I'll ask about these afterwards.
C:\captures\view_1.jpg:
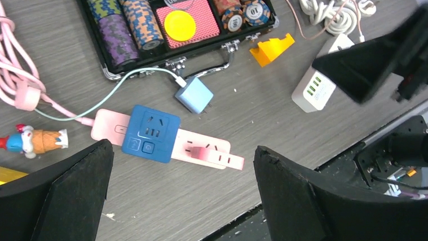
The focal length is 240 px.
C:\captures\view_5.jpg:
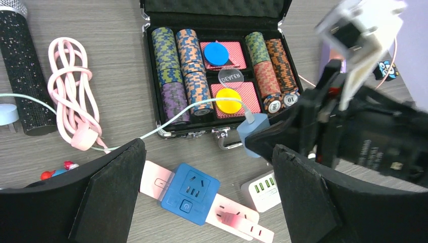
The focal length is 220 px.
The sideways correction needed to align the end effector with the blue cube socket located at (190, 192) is 2.5 centimeters to the left.
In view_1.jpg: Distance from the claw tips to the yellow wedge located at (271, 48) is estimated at 32.6 centimeters.
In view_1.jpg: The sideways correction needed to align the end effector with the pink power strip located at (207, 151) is 2.7 centimeters to the right.
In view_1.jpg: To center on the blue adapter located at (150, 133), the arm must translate left.
